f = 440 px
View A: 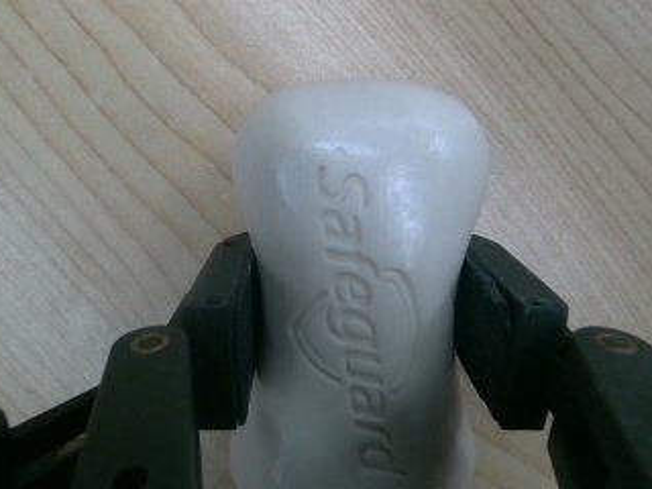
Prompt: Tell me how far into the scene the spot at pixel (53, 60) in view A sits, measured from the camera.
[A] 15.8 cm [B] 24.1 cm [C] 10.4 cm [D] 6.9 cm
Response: [C] 10.4 cm

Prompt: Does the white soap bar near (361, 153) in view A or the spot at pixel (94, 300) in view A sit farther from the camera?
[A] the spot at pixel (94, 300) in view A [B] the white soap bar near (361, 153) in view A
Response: [A] the spot at pixel (94, 300) in view A

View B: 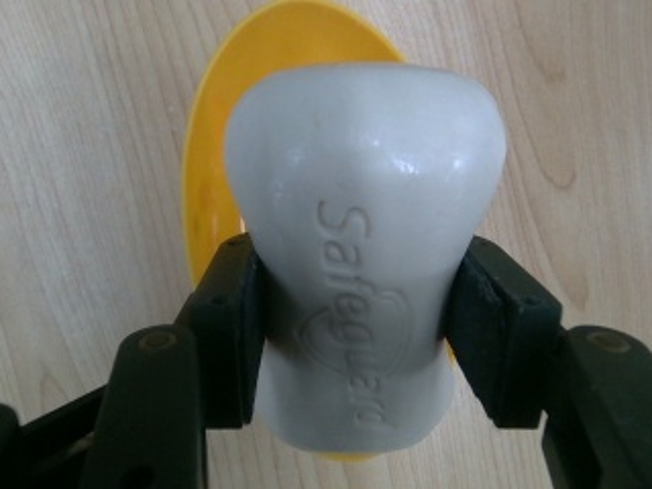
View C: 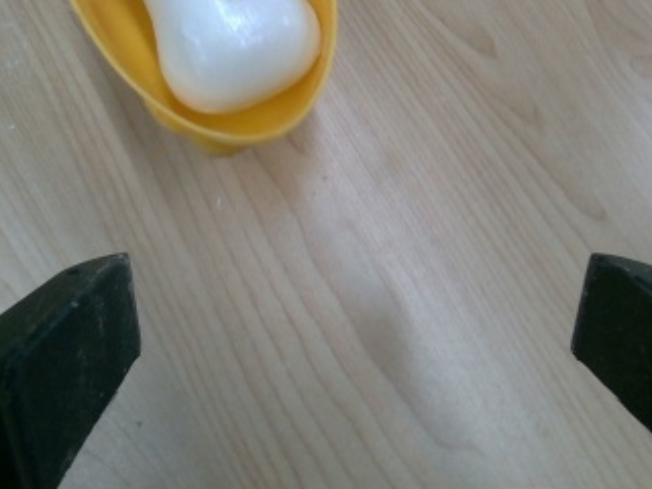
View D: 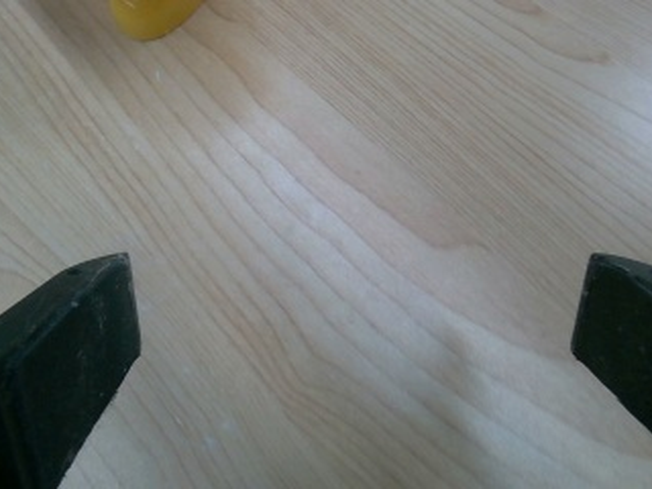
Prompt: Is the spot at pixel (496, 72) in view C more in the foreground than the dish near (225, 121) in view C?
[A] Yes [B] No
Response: [B] No

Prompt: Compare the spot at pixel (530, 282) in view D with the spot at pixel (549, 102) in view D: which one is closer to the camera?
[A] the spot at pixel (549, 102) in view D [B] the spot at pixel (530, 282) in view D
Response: [B] the spot at pixel (530, 282) in view D

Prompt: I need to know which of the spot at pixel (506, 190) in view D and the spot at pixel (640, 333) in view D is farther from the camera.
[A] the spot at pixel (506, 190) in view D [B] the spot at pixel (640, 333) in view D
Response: [A] the spot at pixel (506, 190) in view D

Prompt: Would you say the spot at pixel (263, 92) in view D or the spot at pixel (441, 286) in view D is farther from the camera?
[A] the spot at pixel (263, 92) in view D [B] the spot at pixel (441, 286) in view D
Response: [A] the spot at pixel (263, 92) in view D

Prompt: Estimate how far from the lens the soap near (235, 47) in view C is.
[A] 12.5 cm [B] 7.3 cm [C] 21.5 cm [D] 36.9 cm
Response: [A] 12.5 cm

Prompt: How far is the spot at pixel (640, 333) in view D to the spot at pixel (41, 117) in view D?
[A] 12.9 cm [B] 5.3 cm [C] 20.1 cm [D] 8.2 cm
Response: [C] 20.1 cm

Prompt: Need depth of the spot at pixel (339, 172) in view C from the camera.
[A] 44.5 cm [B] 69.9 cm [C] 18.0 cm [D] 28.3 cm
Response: [C] 18.0 cm

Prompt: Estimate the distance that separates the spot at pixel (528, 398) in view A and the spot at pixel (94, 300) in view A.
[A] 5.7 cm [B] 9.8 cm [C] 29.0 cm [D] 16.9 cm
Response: [B] 9.8 cm

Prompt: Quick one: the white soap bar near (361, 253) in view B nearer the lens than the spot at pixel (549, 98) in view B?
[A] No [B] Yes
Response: [B] Yes

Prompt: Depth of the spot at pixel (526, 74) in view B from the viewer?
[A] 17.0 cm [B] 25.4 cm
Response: [A] 17.0 cm

